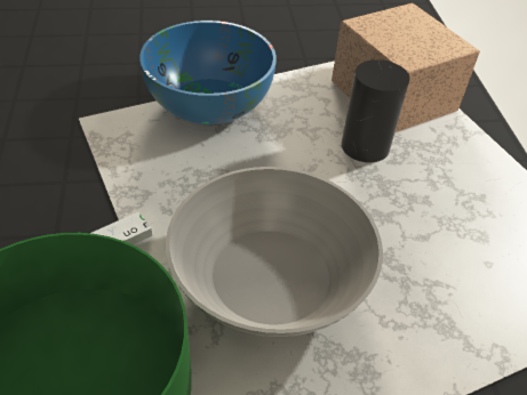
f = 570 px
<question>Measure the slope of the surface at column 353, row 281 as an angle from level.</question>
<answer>~52°</answer>
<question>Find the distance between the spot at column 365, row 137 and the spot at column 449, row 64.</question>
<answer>~8.2 cm</answer>
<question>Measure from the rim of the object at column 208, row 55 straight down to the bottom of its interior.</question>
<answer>~3.8 cm</answer>
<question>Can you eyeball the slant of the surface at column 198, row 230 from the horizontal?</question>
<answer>~53°</answer>
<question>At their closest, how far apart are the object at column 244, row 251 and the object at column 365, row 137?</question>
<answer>~6.3 cm</answer>
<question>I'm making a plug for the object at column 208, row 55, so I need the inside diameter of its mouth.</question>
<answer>~9.1 cm</answer>
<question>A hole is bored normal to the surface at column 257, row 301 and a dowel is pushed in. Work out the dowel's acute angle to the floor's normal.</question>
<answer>~0°</answer>
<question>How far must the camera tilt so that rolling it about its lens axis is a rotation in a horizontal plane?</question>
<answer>~45°</answer>
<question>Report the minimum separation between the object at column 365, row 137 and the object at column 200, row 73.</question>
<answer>~5.6 cm</answer>
